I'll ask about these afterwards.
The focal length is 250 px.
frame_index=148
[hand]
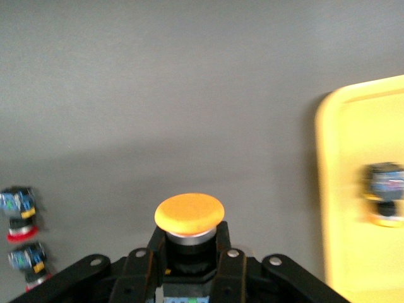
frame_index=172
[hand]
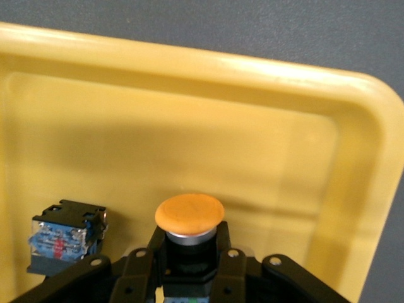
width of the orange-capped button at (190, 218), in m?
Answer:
0.04 meters.
